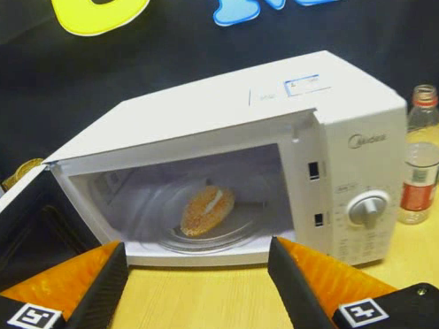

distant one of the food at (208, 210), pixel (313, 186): The food at (208, 210).
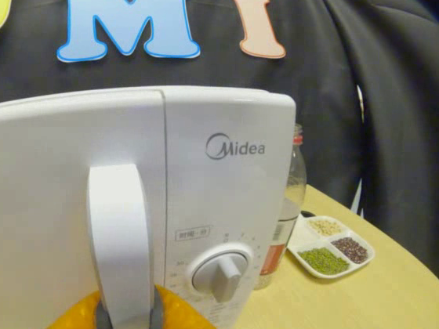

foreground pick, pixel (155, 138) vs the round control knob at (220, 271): Pixel (155, 138).
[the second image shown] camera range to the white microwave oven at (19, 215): 3.4 inches.
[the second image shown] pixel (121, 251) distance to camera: 3.1 inches.
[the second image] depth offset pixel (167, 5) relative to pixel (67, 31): 4.2 inches.
